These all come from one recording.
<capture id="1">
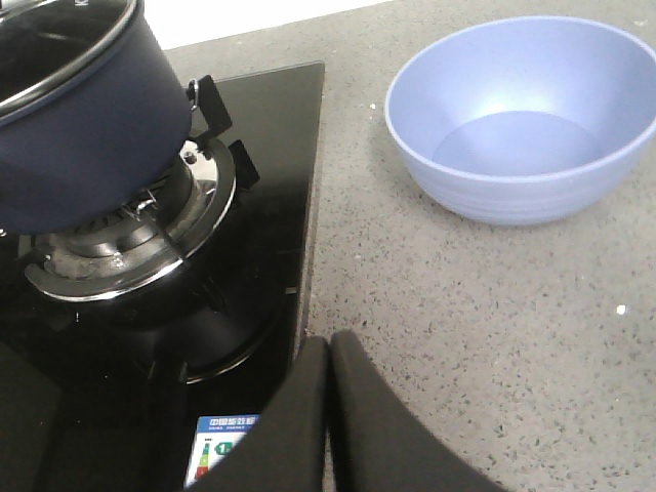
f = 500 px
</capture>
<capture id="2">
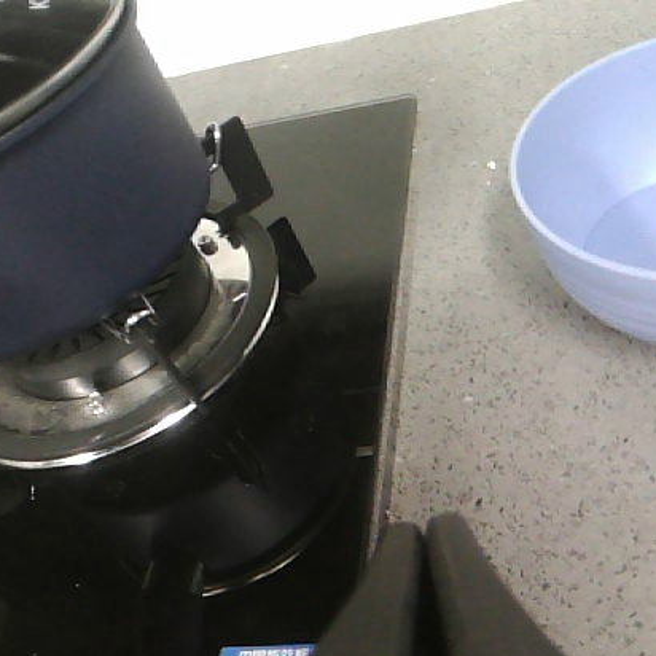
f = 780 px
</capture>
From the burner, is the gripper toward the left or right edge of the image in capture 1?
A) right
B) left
A
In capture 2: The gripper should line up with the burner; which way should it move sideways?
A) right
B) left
B
